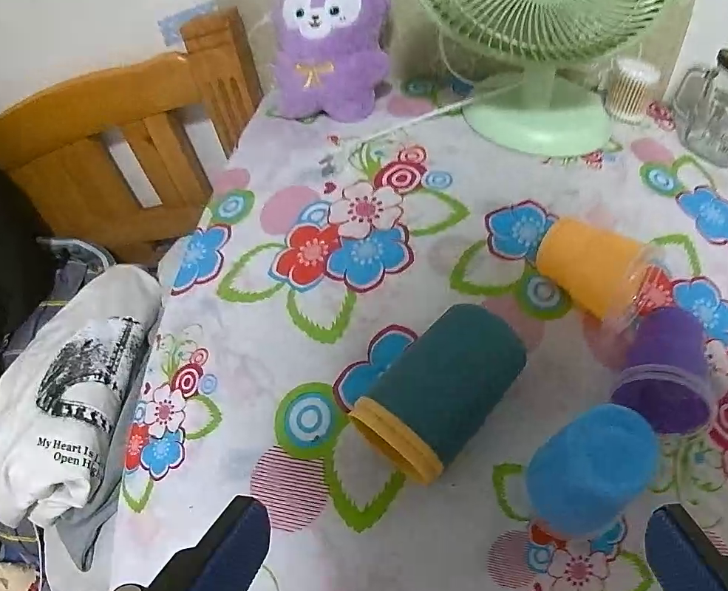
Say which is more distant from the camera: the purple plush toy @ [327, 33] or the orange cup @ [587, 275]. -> Probably the purple plush toy.
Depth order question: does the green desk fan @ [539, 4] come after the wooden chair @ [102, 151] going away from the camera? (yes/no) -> no
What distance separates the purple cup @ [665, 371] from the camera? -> Estimated at 8.6 in.
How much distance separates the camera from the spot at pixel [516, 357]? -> It's roughly 10.9 in from the lens.
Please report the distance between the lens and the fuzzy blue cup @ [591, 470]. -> About 7.5 in.
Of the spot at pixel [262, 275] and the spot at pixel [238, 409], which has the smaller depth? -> Pretty sure it's the spot at pixel [238, 409].
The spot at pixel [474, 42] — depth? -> Roughly 13.8 in from the viewpoint.
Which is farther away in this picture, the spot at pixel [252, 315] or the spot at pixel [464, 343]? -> The more distant is the spot at pixel [252, 315].
